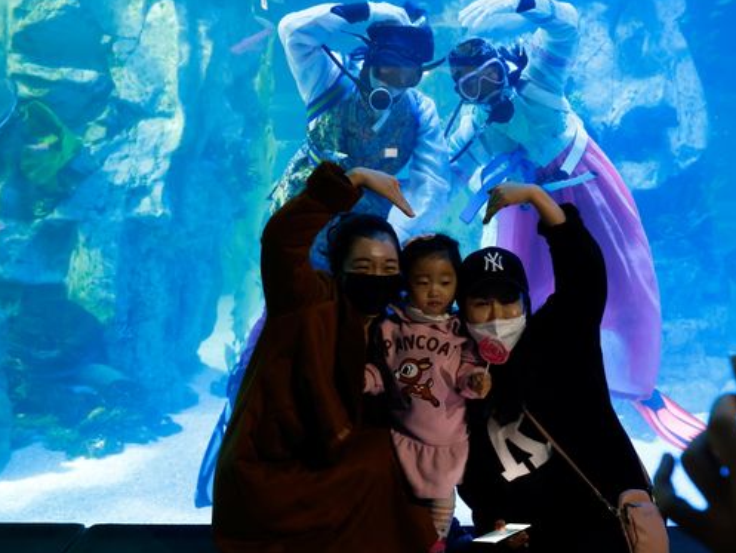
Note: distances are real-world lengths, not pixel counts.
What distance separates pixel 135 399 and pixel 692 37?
11569 mm

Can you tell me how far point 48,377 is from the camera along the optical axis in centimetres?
939

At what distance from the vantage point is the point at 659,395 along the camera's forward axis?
5.48 meters

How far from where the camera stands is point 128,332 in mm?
9220

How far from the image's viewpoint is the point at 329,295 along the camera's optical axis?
1.85 meters

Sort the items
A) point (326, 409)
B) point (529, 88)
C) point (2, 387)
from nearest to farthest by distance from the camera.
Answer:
point (326, 409) → point (529, 88) → point (2, 387)

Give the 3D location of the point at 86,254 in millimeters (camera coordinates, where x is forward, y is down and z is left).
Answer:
(8768, -275, 3518)

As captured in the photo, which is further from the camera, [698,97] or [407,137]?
[698,97]

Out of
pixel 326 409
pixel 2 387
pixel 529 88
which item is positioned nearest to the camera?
pixel 326 409

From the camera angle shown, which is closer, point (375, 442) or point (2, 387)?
point (375, 442)

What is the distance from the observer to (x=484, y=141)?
175 inches

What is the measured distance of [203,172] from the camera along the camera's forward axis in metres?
9.33

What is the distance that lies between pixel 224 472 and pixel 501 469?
75cm

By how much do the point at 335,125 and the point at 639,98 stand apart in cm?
594

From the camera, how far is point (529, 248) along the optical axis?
13.3 feet

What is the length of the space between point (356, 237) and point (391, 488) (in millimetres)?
705

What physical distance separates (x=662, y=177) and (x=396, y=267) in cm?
792

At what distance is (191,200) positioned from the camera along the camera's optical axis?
30.3ft

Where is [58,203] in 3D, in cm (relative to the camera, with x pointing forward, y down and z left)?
(874, -90, 384)

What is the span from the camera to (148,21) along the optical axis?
8.67 metres

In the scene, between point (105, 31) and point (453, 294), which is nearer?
point (453, 294)

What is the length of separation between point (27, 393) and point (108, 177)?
3158 mm

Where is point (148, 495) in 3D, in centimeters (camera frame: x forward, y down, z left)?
(737, 236, 233)
